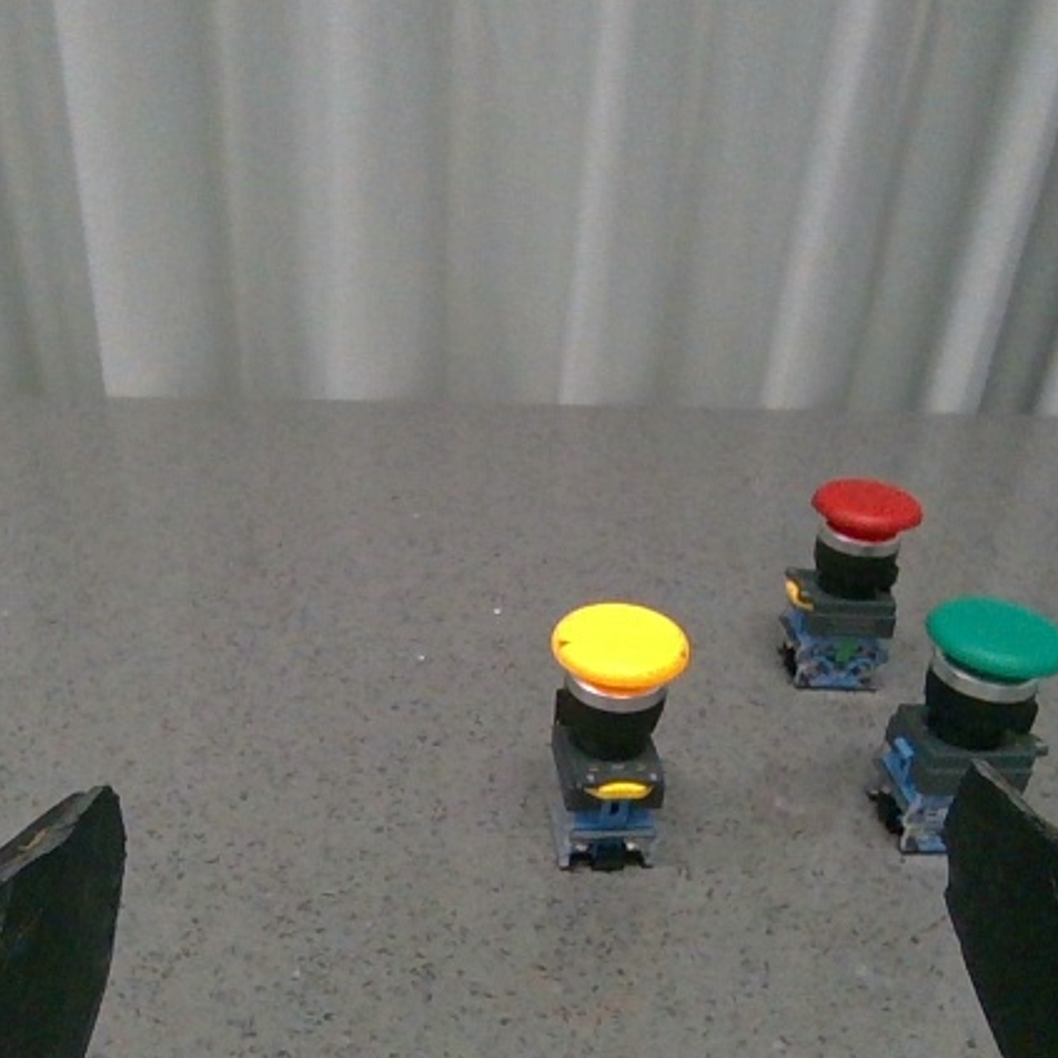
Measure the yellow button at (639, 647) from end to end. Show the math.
Physical size ≈ 3.8 cm
Endpoints: (552, 647), (689, 647)
Size in the image = 689 − 552 = 137 px
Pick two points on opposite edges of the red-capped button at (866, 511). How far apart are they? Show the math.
Physical size ≈ 3.6 cm
Endpoints: (819, 511), (922, 511)
Size in the image = 922 − 819 = 103 px
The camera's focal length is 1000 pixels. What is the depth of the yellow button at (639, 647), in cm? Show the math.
Distance from the camera = focal length × physical size ÷ size in the image = 1000 × 3.8 ÷ 137 = 27.7 cm
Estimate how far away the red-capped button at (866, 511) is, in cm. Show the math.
Distance from the camera = focal length × physical size ÷ size in the image = 1000 × 3.6 ÷ 103 = 35.0 cm
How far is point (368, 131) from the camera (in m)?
0.61
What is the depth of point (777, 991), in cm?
26.7
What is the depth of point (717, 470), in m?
0.59
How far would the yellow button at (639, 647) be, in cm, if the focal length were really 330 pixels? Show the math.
Distance from the camera = focal length × physical size ÷ size in the image = 330 × 3.8 ÷ 137 = 9.2 cm
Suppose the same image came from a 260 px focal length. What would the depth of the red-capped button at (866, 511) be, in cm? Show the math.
Distance from the camera = focal length × physical size ÷ size in the image = 260 × 3.6 ÷ 103 = 9.1 cm
